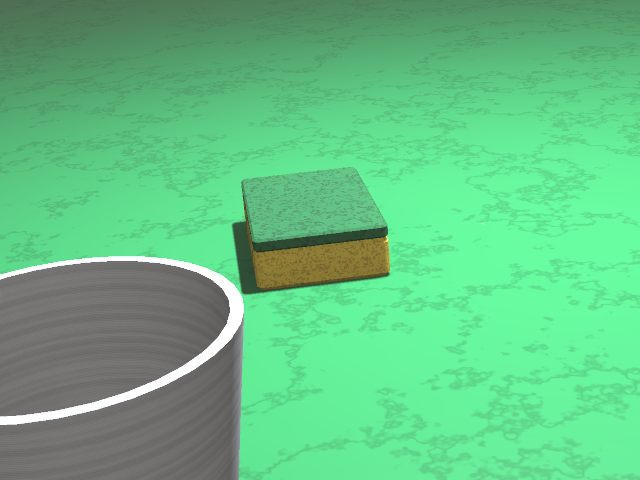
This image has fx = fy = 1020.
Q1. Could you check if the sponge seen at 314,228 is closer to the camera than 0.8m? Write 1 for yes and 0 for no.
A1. 1

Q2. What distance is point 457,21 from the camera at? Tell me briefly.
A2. About 1.051m from the camera.

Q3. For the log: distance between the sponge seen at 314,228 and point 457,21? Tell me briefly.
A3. Somewhere around 0.660m.

